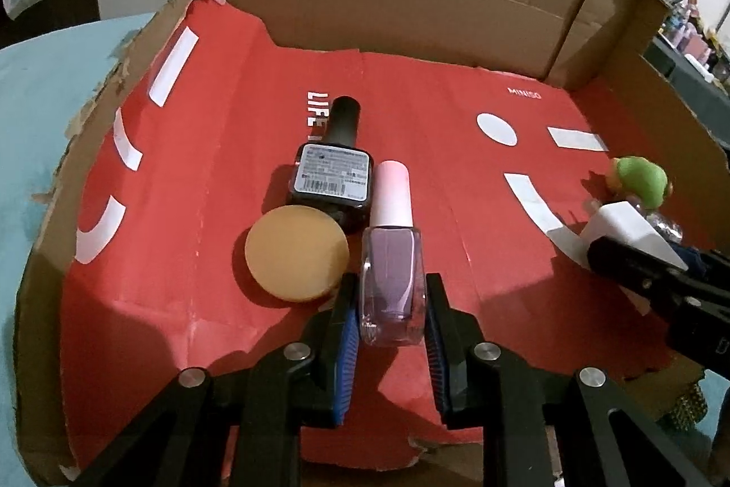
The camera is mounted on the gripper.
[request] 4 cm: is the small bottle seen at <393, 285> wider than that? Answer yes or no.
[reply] no
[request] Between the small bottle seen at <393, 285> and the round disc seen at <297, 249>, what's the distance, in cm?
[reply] 3.9 cm
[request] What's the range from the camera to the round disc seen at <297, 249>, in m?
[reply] 0.120 m
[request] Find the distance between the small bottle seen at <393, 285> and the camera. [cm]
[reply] 10.3 cm
